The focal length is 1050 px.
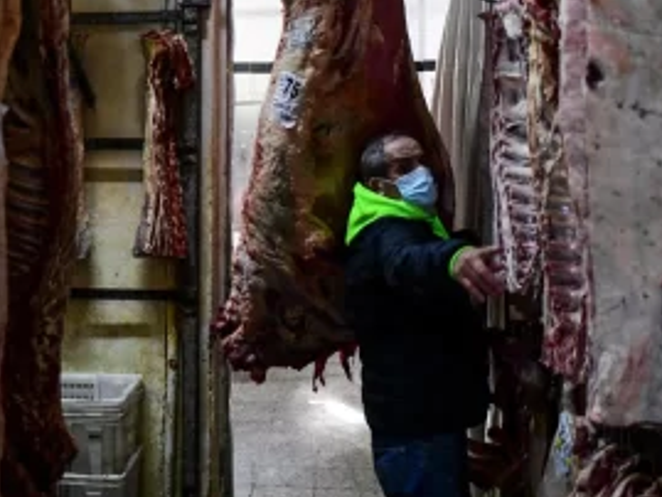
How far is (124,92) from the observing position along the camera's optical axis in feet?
13.7

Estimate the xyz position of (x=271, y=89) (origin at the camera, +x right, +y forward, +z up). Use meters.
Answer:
(-0.19, 3.29, 0.50)

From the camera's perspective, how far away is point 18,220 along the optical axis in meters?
1.89

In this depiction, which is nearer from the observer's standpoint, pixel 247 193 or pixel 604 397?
pixel 604 397

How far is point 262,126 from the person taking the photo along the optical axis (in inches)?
132

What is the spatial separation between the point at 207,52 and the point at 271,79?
2.95 ft

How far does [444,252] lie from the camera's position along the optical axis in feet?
9.21

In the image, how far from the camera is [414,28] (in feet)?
26.5

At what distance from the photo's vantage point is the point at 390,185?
3134 millimetres

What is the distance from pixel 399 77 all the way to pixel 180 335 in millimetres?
1494

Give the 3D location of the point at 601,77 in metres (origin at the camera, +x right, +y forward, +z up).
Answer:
(0.37, 1.51, 0.24)

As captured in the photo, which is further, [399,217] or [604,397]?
[399,217]

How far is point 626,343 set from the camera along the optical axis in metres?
1.52

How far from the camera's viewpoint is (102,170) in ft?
13.9

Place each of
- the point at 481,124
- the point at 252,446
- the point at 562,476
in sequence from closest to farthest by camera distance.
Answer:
the point at 562,476 < the point at 481,124 < the point at 252,446

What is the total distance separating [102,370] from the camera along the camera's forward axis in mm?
4280

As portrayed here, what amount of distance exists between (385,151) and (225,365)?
1.52m

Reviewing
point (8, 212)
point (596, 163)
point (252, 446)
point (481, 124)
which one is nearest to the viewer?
point (596, 163)

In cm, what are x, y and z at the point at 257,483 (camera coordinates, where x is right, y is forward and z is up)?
(-37, 508, -112)

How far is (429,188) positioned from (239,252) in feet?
2.48

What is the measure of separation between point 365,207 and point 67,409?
151 centimetres

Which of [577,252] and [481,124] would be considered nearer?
[577,252]

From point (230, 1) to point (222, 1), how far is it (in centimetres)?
10
